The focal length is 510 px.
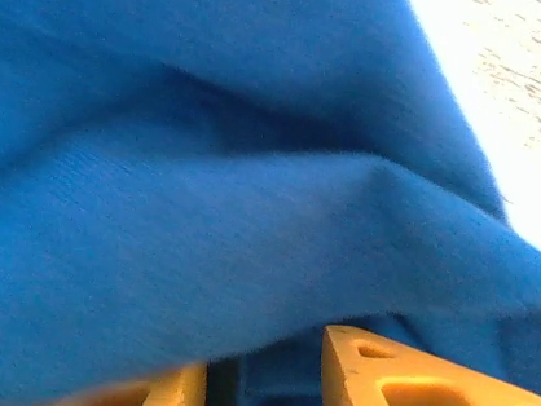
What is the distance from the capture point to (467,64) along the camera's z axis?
0.429ft

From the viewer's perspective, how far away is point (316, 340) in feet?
0.318

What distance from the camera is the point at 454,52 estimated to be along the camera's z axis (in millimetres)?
131

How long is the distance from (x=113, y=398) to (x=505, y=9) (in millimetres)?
127

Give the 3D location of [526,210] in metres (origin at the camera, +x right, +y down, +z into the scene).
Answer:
(0.067, 0.002, 0.134)

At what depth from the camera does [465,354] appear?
0.099m

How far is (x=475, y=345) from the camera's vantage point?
0.099m

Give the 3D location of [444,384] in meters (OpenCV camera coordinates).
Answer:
(0.024, 0.025, 0.074)

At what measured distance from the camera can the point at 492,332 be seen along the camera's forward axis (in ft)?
0.321

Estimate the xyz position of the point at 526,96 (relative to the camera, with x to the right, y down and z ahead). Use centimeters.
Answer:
(6.6, -2.8, 13.1)

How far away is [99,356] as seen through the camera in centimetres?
6.7

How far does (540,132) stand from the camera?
0.132 meters

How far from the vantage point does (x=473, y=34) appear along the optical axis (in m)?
0.130
